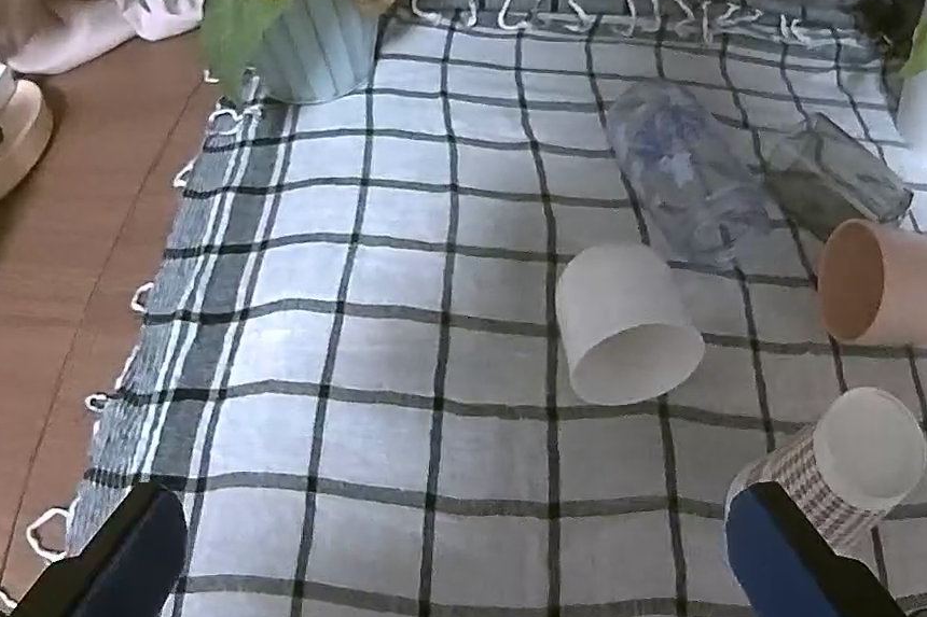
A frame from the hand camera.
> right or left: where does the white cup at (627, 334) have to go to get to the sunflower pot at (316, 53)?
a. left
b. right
a.
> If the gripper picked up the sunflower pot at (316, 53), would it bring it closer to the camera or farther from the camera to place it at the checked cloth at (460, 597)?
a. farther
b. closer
b.
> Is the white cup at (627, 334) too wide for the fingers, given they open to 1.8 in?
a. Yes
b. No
a.
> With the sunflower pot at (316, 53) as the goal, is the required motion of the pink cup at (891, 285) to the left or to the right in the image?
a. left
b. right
a.
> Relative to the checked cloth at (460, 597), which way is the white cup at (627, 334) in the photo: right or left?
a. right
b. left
a.
